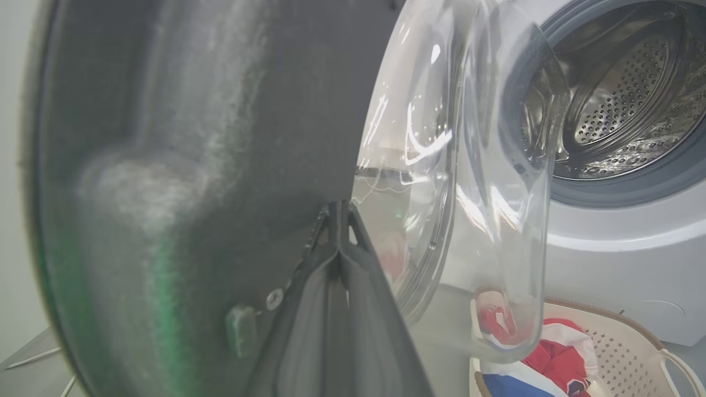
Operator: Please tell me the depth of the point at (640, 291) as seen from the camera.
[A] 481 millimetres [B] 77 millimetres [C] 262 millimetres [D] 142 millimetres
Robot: [A] 481 millimetres
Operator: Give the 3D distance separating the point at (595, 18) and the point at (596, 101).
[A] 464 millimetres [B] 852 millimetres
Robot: [A] 464 millimetres
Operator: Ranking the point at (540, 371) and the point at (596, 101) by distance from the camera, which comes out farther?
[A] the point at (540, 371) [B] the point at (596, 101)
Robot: [B] the point at (596, 101)
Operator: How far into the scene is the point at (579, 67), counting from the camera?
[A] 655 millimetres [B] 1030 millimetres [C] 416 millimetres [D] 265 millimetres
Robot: [A] 655 millimetres
